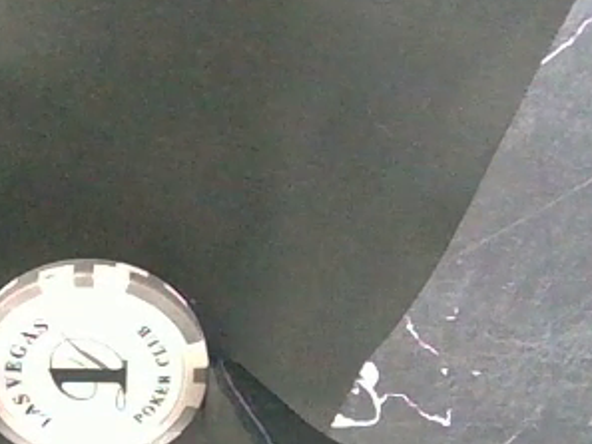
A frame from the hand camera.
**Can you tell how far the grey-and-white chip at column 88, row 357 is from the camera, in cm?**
About 13.8 cm

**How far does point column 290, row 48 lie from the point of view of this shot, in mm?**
About 127 mm

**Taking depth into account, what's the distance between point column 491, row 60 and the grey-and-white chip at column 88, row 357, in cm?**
About 7.5 cm

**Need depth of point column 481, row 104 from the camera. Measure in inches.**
About 5.4 in

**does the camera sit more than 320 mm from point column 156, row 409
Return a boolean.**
False

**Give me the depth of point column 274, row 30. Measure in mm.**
About 125 mm

